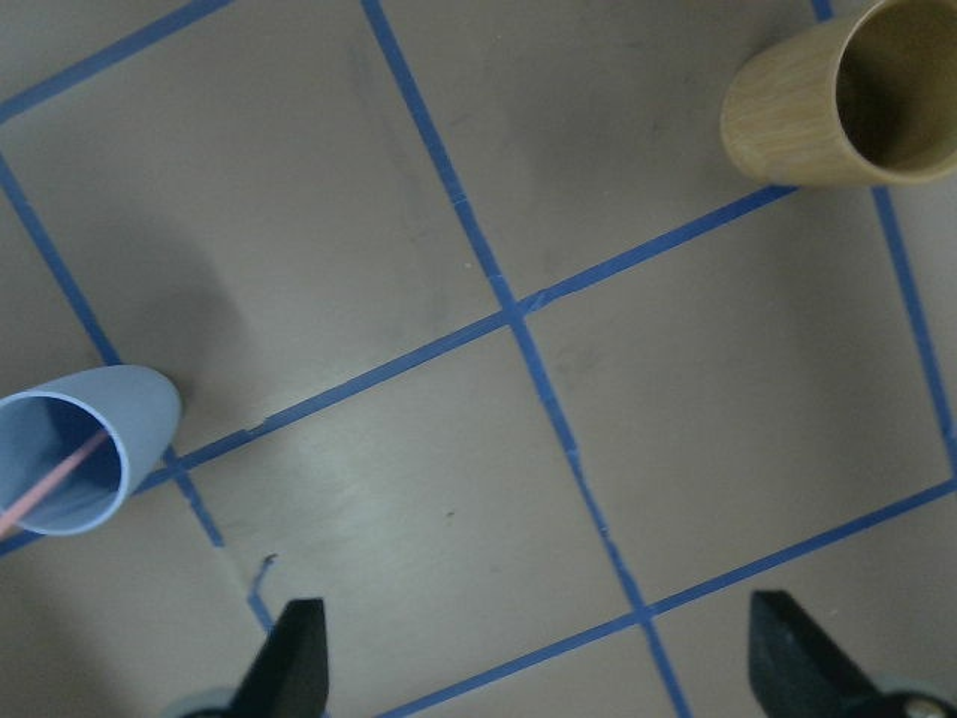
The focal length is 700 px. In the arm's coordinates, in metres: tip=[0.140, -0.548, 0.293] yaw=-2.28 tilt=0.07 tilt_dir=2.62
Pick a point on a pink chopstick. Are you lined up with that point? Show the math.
Pink chopstick: at (38, 492)
Where the gripper would land: (494, 366)
Gap right in the picture ≈ -0.244 m
Gap up in the picture ≈ -0.042 m
Picture right, in the arm's axes = (cos(yaw), sin(yaw)) = (cos(-2.28), sin(-2.28)) = (-0.651, -0.759)
Picture up, in the arm's axes = (-sin(yaw), cos(yaw)) = (0.759, -0.651)
Move = gap right × picture right + gap up × picture up = -0.244 × (-0.651, -0.759) + (-0.042) × (0.759, -0.651) = (0.127, 0.213) m
New position = tip + move = (0.140, -0.548) + (0.127, 0.213) = (0.267, -0.335) m
Length of the move = √(0.127² + 0.213²) = 0.248 m
Lined up (within 0.02 m)? 0.248 ≥ 0.02, so no
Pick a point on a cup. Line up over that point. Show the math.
Cup: at (130, 403)
Where the gripper would land: (494, 366)
Gap right in the picture ≈ -0.200 m
Gap up in the picture ≈ 0.000 m
Picture right, in the arm's axes = (cos(yaw), sin(yaw)) = (cos(-2.28), sin(-2.28)) = (-0.651, -0.759)
Picture up, in the arm's axes = (-sin(yaw), cos(yaw)) = (0.759, -0.651)
Move = gap right × picture right + gap up × picture up = -0.200 × (-0.651, -0.759) + 0.000 × (0.759, -0.651) = (0.130, 0.152) m
New position = tip + move = (0.140, -0.548) + (0.130, 0.152) = (0.270, -0.396) m
Length of the move = √(0.130² + 0.152²) = 0.200 m
Lined up before the move (within 0.02 m)? 0.200 ≥ 0.02, so no
